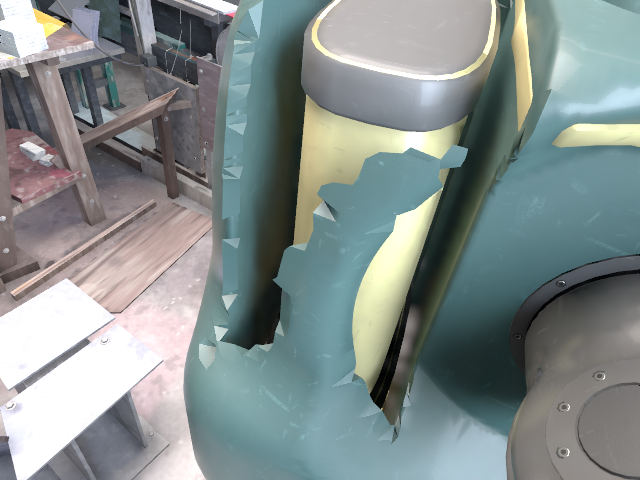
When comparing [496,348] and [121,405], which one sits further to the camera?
[121,405]

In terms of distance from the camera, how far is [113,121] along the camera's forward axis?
202.2 cm

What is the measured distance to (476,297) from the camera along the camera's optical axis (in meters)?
0.31

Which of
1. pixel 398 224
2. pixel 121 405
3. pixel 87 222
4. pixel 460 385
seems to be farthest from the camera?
pixel 87 222

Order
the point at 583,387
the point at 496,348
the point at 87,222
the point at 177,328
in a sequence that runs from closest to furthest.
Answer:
the point at 583,387
the point at 496,348
the point at 177,328
the point at 87,222

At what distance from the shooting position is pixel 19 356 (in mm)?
1088

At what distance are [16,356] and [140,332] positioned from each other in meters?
0.56

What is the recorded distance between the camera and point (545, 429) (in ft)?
0.74

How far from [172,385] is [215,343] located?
4.101 feet

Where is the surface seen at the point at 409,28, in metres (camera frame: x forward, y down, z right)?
(0.282, -0.130, 0.055)

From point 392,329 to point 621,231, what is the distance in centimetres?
21.0

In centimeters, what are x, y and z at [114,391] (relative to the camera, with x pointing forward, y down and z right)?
(106.3, 35.0, -47.4)

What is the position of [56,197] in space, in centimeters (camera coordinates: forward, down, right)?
(214.6, -19.8, -122.8)

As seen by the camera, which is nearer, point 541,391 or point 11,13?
point 541,391

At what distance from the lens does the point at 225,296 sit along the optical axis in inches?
15.28

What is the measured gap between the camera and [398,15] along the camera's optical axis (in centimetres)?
30.1

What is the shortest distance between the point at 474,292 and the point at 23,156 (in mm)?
2051

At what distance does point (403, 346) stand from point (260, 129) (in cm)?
33.8

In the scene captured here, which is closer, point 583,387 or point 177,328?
point 583,387

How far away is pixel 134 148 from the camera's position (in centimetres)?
245.0

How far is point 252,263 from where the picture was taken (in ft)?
1.32

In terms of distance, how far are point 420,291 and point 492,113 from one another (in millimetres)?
251

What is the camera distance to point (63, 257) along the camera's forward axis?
187.2cm
